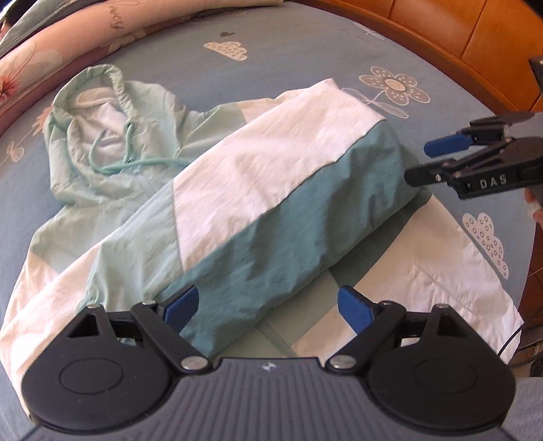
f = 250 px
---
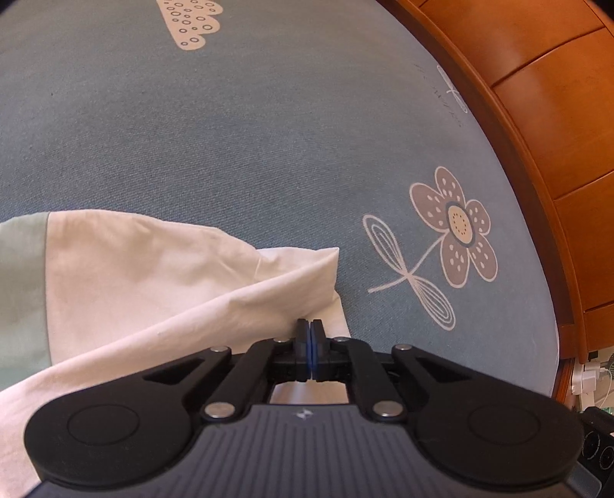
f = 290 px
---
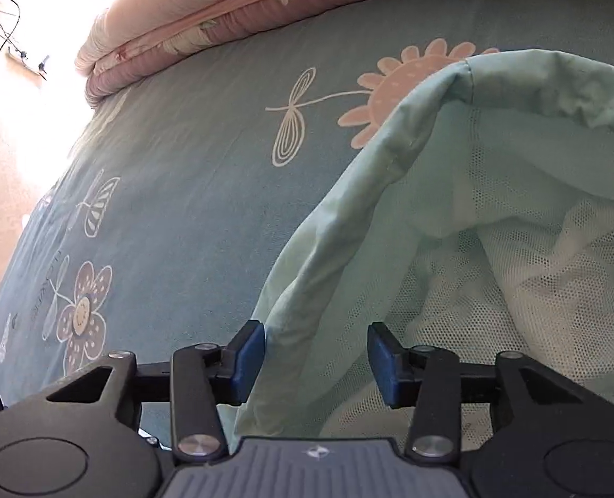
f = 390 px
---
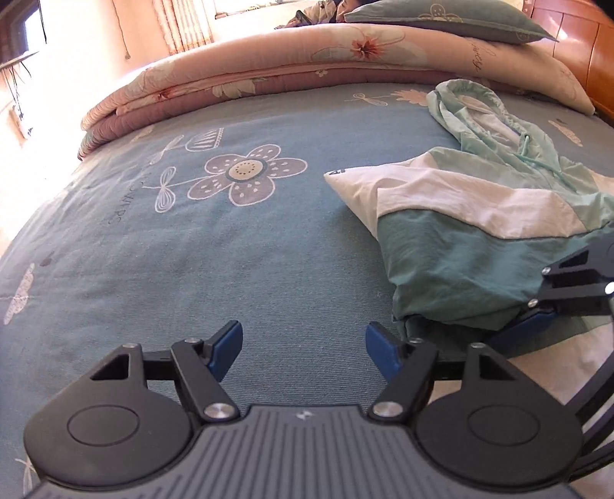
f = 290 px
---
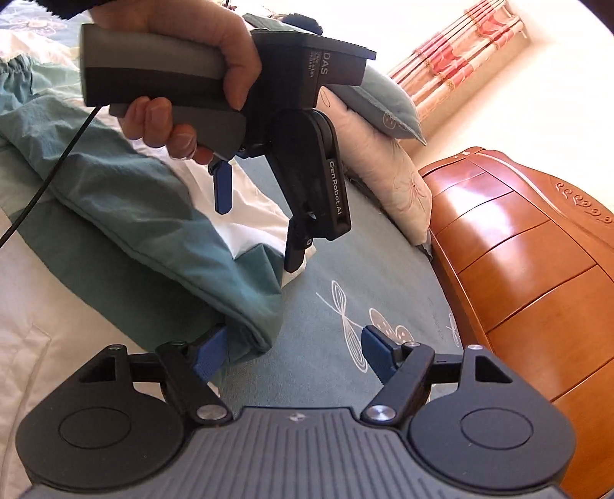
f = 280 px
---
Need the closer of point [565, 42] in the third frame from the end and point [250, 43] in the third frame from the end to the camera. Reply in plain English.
Should be point [565, 42] in the third frame from the end.

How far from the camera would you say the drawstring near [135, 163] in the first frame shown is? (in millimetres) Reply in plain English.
Estimated at 267mm.

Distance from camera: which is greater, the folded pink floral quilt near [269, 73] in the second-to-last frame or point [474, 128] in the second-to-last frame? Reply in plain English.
The folded pink floral quilt near [269, 73] in the second-to-last frame is further away.

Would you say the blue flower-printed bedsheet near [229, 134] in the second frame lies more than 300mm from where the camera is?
no

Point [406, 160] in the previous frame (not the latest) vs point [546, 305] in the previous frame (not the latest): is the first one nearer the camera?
no

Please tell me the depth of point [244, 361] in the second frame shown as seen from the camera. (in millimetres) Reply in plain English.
Somewhere near 88mm.

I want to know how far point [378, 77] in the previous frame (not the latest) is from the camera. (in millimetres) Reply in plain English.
About 682mm.

